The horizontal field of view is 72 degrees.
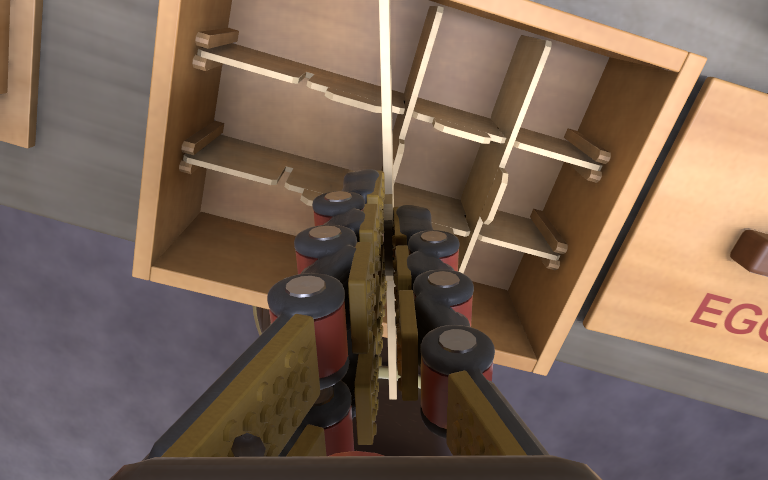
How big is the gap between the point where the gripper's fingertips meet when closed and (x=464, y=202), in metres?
0.159

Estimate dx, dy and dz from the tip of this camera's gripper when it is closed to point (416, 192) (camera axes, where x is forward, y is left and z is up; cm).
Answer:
(15.0, -1.8, 3.3)

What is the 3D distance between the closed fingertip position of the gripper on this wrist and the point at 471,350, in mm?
70

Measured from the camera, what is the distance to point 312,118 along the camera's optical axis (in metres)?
0.310

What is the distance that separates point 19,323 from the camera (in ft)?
4.253

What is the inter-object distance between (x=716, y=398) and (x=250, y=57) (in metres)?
0.413

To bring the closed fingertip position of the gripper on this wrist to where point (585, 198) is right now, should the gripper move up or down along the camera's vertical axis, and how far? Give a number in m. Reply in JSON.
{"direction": "up", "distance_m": 0.026}

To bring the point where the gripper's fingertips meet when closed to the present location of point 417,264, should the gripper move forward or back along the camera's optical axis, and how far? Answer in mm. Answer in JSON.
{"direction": "back", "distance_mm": 30}

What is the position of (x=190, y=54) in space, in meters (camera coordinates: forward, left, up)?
(0.241, 0.089, 0.085)

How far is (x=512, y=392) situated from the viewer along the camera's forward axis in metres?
1.378

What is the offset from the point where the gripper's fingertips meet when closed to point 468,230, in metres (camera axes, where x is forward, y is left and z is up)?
(0.115, -0.044, 0.009)

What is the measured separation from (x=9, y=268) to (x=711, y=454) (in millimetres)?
1887

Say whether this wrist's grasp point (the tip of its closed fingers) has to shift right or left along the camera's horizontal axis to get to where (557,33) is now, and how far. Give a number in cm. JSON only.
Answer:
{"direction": "right", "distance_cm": 7.1}

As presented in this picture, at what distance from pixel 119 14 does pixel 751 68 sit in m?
0.364

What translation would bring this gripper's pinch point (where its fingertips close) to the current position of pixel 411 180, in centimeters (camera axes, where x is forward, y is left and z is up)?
(15.7, -1.6, 4.1)

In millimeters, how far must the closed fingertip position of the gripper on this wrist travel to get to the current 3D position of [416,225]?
13

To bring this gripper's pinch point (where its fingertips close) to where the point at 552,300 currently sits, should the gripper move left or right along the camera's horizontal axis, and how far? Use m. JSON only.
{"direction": "right", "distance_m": 0.091}

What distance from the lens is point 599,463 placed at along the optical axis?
147.9 centimetres

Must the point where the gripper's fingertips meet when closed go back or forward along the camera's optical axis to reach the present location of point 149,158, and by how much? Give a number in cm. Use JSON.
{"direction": "forward", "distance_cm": 7.2}

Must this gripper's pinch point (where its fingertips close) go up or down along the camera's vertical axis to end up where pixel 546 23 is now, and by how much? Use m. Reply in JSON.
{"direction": "up", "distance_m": 0.093}
